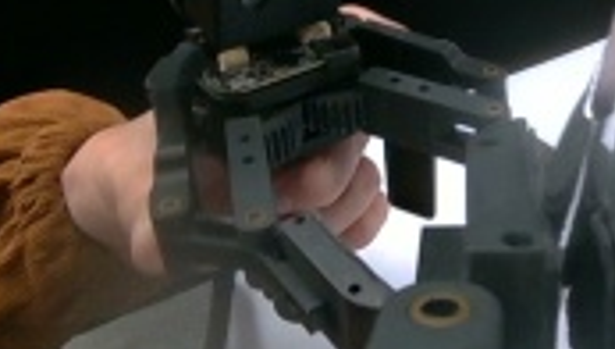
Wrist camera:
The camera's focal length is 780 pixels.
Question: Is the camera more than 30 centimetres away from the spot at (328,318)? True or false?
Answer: false

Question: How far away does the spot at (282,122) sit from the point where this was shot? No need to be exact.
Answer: 24 centimetres

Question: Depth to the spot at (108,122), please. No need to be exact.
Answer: 35 centimetres

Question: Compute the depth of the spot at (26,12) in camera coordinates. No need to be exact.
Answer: 89 centimetres

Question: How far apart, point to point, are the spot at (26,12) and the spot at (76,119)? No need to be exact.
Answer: 60 centimetres

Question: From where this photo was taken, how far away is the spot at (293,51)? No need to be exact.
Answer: 25 centimetres

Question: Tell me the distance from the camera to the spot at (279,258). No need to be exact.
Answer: 19 centimetres

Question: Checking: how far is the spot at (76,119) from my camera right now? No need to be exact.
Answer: 34 centimetres

